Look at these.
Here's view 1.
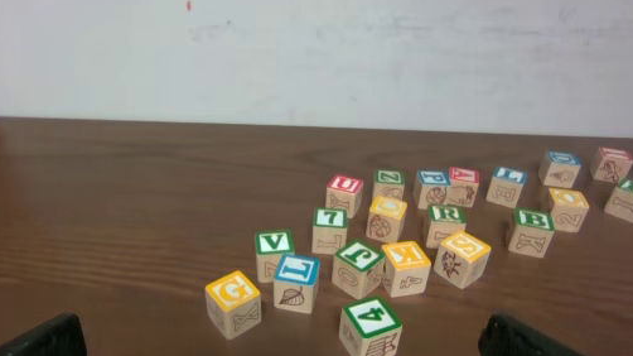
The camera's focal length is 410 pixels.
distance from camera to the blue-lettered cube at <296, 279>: 0.299 metres
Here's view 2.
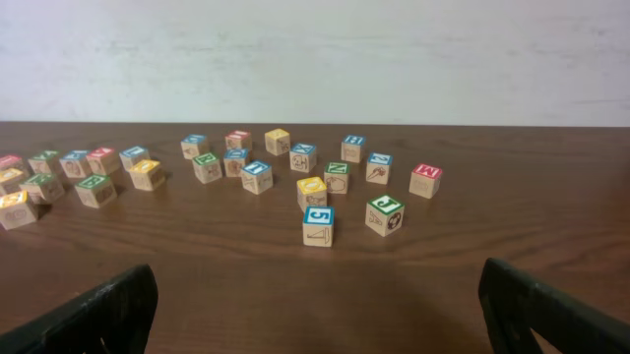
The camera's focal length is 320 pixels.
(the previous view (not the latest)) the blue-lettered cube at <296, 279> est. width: 0.031 metres
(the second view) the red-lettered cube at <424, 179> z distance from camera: 0.399 metres
